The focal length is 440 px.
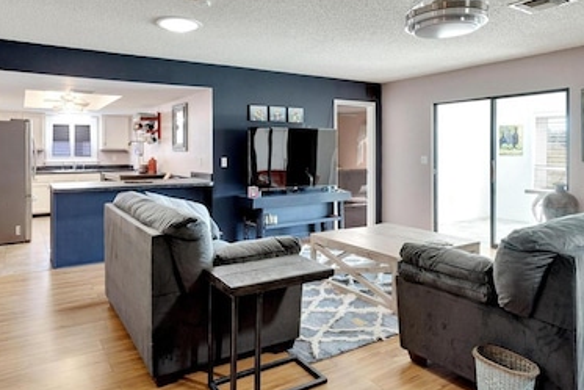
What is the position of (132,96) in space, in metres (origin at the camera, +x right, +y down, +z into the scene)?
(-2.35, -1.46, 6.26)

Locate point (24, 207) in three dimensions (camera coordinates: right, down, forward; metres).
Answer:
(-3.79, 0.16, 6.09)

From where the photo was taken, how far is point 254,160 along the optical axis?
5621 mm

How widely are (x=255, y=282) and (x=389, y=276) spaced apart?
2541 millimetres

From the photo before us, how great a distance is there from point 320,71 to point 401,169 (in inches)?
81.6

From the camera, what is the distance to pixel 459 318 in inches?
94.1

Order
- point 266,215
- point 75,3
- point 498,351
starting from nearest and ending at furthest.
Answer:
point 498,351 → point 75,3 → point 266,215

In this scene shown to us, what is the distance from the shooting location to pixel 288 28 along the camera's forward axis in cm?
383

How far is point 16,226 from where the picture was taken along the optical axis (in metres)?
6.05

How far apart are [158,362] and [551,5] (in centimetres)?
364

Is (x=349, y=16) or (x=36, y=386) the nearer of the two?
(x=36, y=386)

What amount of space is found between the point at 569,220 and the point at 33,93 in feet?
22.7

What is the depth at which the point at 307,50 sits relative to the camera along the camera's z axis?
4.70m

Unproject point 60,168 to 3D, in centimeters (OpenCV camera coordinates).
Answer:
(-476, -57, 880)

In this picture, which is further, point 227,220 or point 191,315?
point 227,220

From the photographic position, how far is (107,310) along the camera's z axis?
3.59 meters

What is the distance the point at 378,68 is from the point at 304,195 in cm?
195

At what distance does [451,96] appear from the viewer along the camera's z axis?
5.99m

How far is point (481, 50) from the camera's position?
4739mm

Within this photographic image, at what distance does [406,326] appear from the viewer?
271 centimetres

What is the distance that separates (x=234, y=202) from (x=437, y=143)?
3053 mm

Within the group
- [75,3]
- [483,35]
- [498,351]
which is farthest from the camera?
[483,35]
